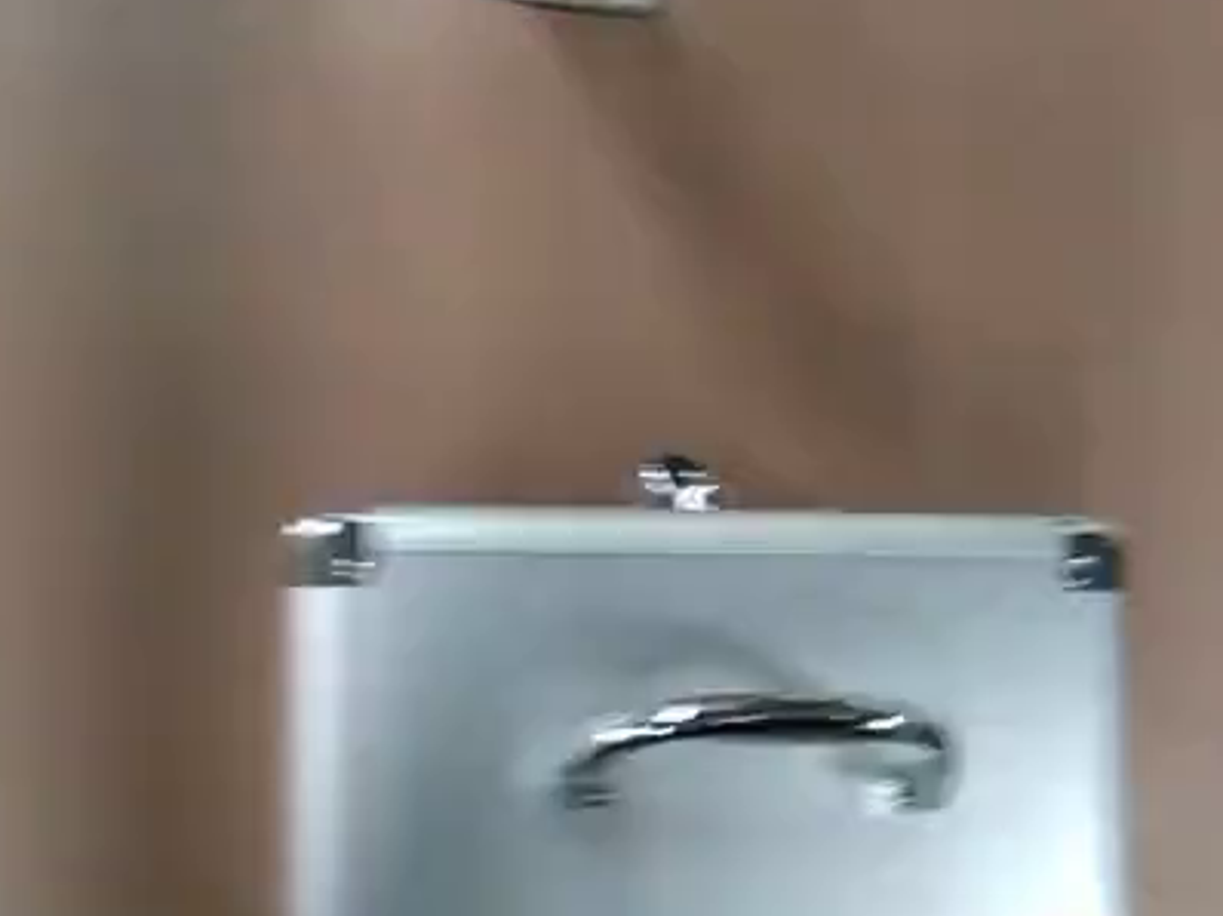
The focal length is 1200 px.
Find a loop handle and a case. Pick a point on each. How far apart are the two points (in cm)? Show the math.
Loop handle: at (757, 717), depth ≈ 32.8 cm
Case: at (431, 776), depth ≈ 32.3 cm
Gap across the image ≈ 9.0 cm
Depth gap = 32.8 - 32.3 = 0.5 cm
Straight-line distance = √(gap across the image² + depth gap²) = √(9.0² + 0.5²) = 9.0 cm
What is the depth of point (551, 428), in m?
0.49
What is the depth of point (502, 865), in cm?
32.4
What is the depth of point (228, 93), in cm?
48.0
